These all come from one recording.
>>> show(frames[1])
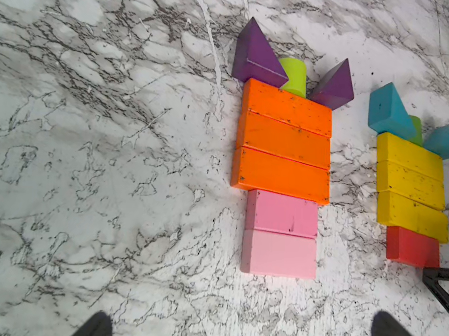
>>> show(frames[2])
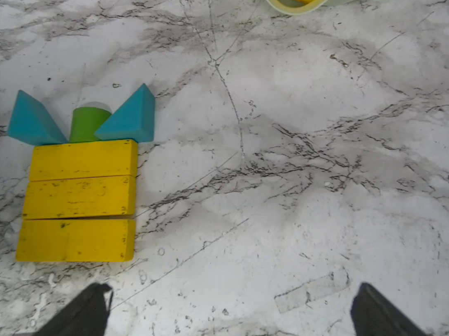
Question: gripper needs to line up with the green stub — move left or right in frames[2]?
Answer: left

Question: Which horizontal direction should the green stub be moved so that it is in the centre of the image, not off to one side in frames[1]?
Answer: left

